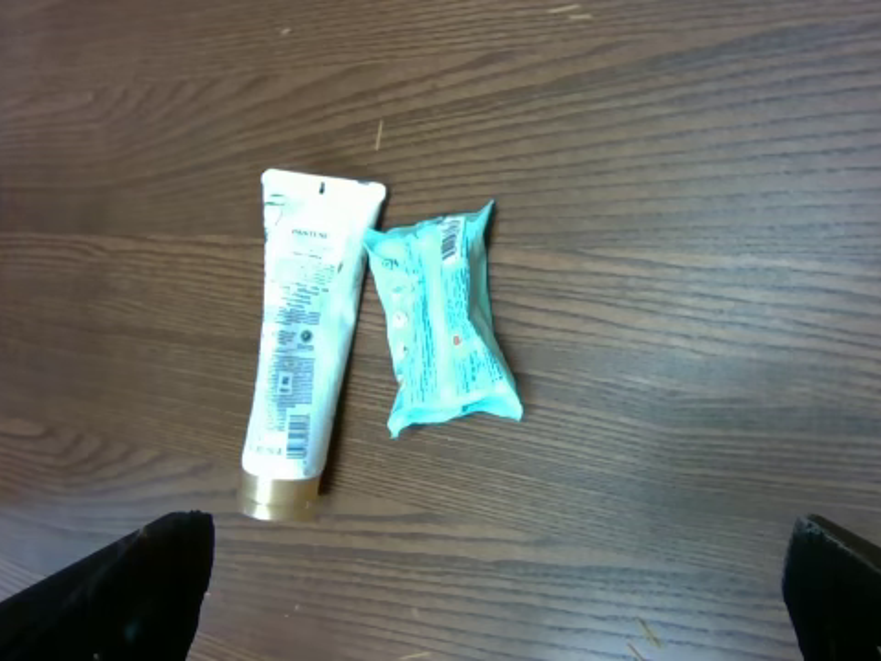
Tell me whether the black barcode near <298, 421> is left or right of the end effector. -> Left.
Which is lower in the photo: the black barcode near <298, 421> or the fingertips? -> The fingertips.
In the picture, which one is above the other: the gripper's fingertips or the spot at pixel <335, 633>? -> The gripper's fingertips.
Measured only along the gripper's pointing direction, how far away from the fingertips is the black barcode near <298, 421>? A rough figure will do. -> 9 inches.
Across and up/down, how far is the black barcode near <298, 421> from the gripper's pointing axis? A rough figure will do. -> Left by 5 inches and down by 5 inches.
